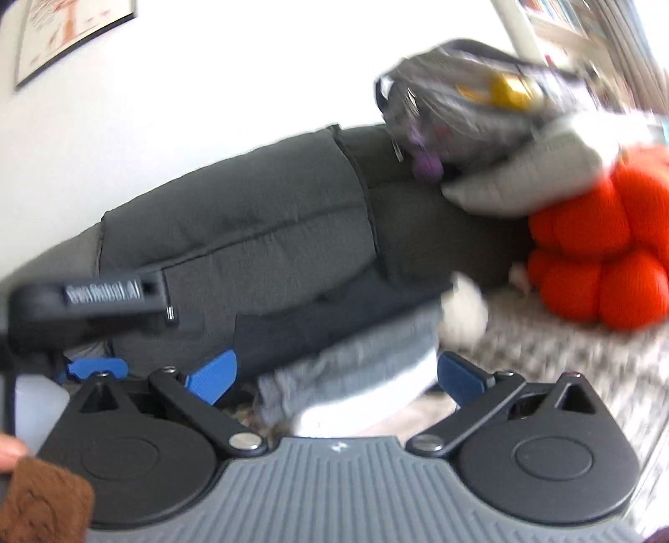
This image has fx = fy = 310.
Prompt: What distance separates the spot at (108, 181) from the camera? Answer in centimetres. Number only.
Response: 62.8

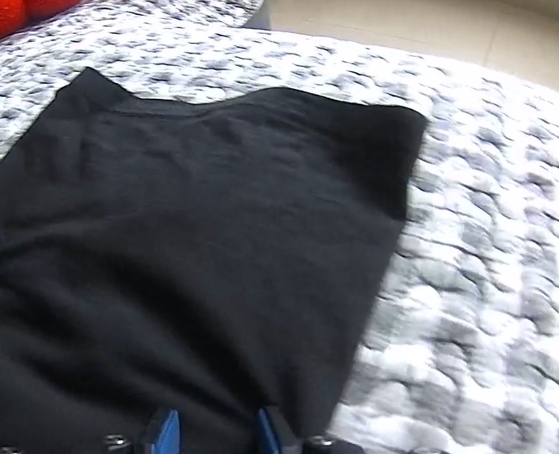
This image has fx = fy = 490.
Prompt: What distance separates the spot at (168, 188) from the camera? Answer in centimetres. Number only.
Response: 22.3

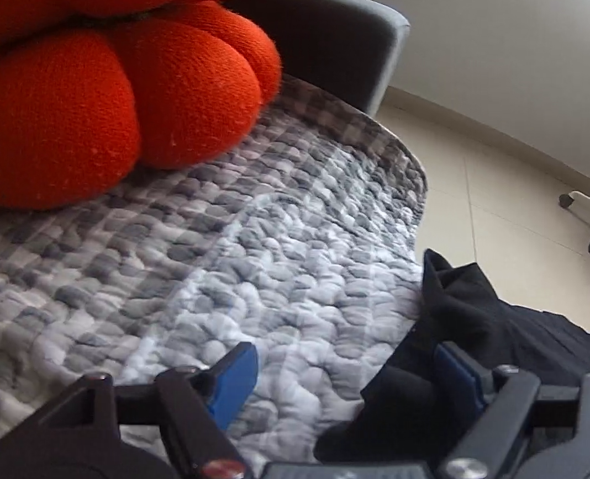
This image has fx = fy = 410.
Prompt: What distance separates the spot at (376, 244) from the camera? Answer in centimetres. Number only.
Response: 31.1

